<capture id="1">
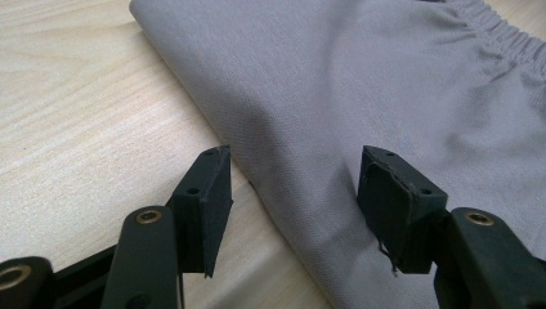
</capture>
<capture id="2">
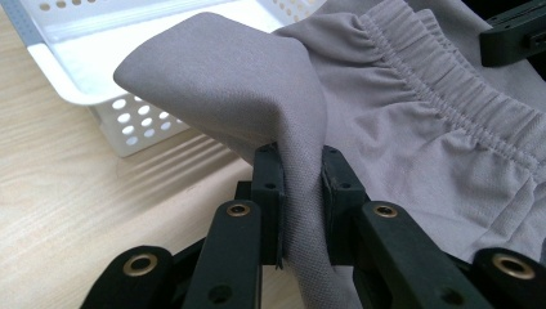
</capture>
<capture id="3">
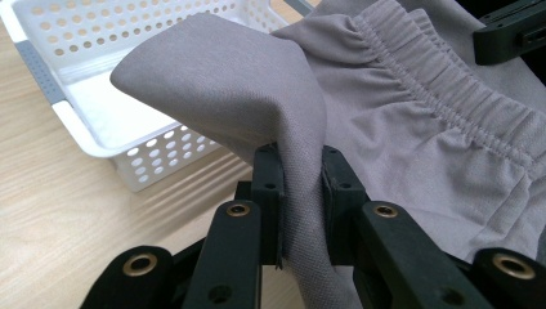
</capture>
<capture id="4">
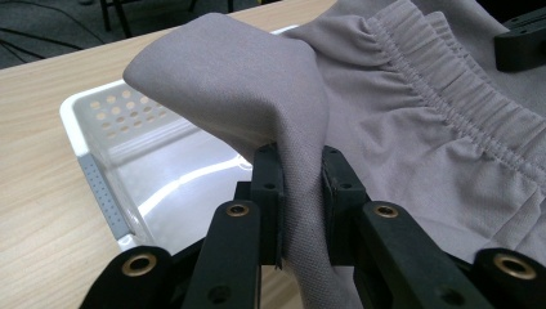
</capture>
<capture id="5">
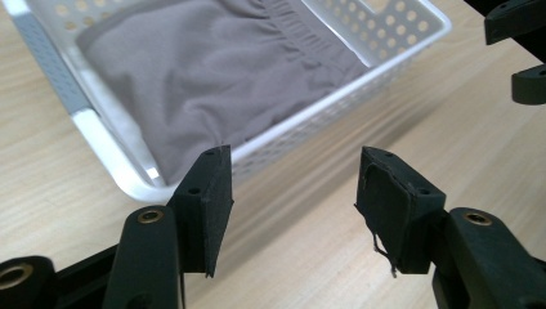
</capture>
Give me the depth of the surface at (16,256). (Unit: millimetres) 177 mm
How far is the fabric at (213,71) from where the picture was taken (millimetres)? 246 mm
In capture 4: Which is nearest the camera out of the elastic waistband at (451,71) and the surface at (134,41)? The elastic waistband at (451,71)
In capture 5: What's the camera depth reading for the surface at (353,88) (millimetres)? 194 mm
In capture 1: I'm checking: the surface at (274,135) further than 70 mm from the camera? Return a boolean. True
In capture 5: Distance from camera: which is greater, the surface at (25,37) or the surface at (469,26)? The surface at (469,26)
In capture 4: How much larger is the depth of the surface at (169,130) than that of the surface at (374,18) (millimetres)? 157 mm
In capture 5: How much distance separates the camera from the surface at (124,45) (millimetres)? 240 mm
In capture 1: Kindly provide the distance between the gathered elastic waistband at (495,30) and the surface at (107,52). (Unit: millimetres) 253 mm
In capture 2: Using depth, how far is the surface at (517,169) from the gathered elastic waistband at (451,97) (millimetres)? 58 mm
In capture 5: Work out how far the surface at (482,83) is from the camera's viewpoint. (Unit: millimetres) 352 mm
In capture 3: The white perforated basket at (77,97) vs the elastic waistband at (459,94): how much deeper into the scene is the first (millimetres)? 130 mm
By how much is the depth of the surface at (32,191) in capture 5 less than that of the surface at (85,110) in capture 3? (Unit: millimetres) 108 mm
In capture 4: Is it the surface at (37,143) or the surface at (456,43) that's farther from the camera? The surface at (37,143)
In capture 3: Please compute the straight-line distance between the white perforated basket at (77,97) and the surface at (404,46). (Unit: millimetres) 331 mm
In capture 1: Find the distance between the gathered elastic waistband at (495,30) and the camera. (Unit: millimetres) 201 mm
